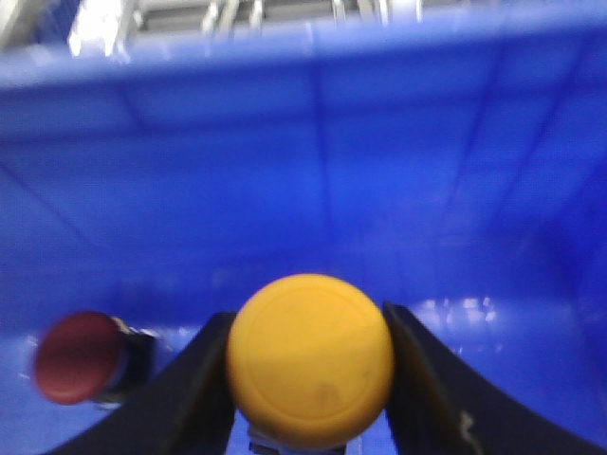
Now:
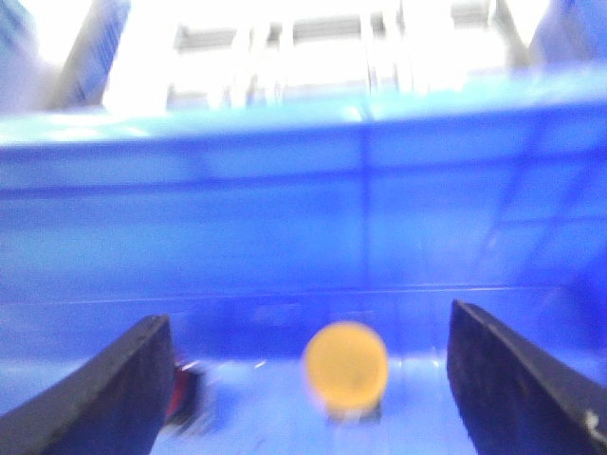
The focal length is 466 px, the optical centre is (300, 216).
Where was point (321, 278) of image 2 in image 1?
[284, 235]
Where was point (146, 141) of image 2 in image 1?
[73, 82]
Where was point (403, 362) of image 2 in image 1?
hidden
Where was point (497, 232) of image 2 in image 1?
[464, 179]
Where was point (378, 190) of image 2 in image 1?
[336, 135]
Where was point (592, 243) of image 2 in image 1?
[558, 188]
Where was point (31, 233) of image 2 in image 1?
out of view
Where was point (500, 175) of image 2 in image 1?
[462, 115]
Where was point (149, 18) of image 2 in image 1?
out of view
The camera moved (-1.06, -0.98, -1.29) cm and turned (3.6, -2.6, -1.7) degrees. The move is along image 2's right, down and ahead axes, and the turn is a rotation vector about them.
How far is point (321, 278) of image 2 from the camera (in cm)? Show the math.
Same point in image 1: (284, 235)
Lens distortion: small
With the camera's turn undone = (284, 235) rotated by (-3.6, 2.6, 1.7) degrees = (304, 264)
Shift in x = 304 - 321 = -17 px
Pixels from centre = 304 - 300 = 4 px
Depth = (focal length × move right - pixels from centre × move ahead) / shift = (466 × (-1.06) - 4 × (-1.29)) / (-17) = (-493.96 - (-5.16)) / (-17) = -488.8 / (-17) = 28.8 cm
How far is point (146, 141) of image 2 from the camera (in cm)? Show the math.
Same point in image 1: (73, 82)
Lens distortion: small
With the camera's turn undone = (73, 82) rotated by (-3.6, 2.6, 1.7) degrees = (105, 109)
Shift in x = 105 - 146 = -41 px
Pixels from centre = 105 - 300 = -195 px
Depth = (focal length × move right - pixels from centre × move ahead) / shift = (466 × (-1.06) - (-195) × (-1.29)) / (-41) = (-493.96 - 251.55) / (-41) = -745.51 / (-41) = 18.2 cm
